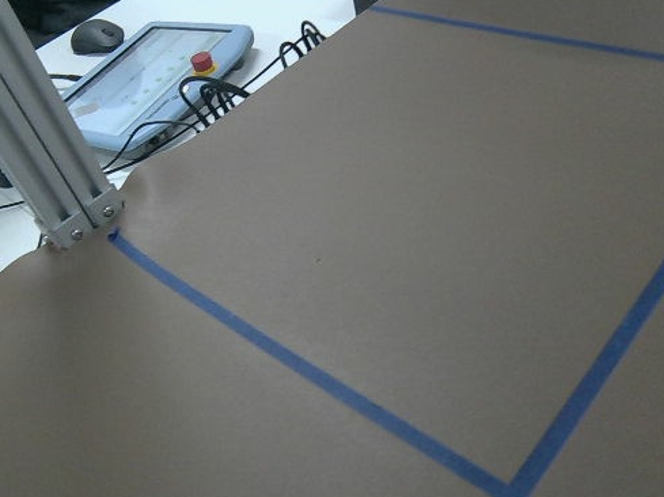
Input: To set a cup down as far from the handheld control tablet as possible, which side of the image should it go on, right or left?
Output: Right.
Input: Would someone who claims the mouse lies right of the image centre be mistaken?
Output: Yes.
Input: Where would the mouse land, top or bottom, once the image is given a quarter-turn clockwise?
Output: Top.
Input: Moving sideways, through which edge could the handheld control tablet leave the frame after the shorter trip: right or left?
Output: Left.
